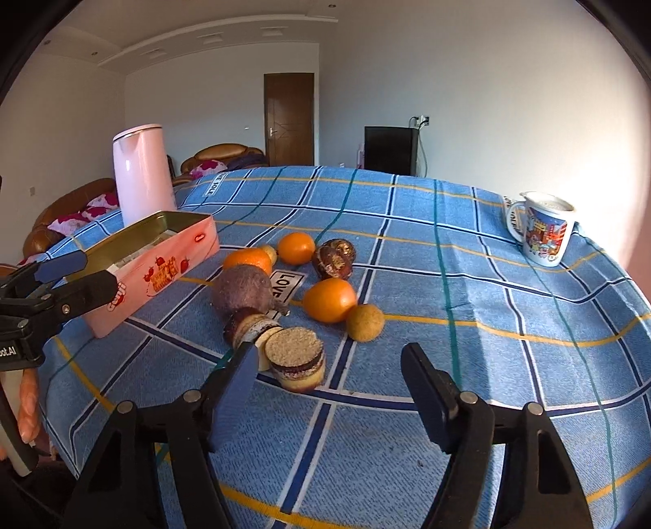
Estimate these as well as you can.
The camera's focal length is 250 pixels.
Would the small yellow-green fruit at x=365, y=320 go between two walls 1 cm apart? no
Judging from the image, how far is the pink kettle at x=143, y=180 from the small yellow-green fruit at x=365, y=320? That's roughly 50.2 cm.
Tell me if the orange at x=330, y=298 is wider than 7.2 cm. no
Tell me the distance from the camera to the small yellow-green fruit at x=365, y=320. Estimated at 16.8 cm.
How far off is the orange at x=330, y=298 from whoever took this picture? Around 18.2 cm.
